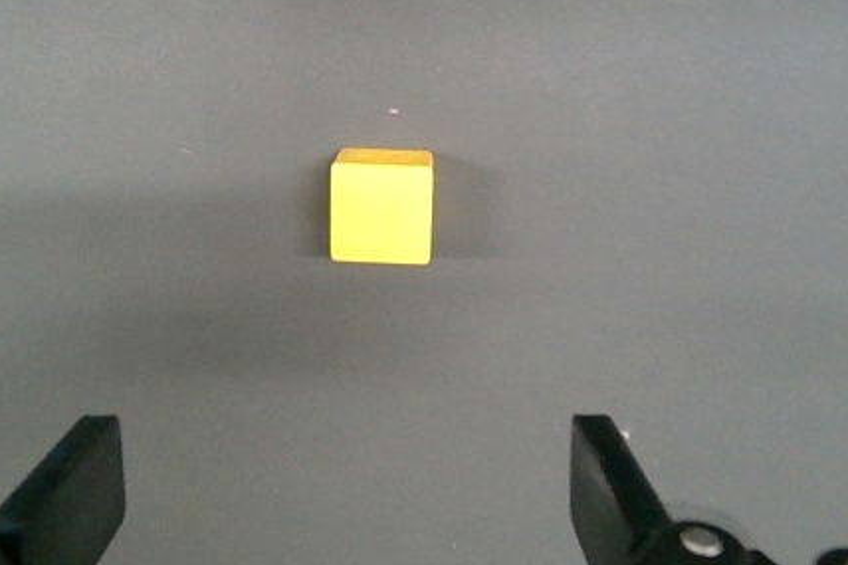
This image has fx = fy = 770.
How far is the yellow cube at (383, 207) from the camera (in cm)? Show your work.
True size ≈ 4.9 cm
Edge pixels: (331, 207), (430, 207)
Apparent size = 430 - 331 = 99 px
Distance = focal length × true size / apparent size = 770 × 4.9 / 99 = 38.1 cm
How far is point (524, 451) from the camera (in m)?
0.453
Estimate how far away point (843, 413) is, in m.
0.440
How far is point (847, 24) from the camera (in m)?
0.401
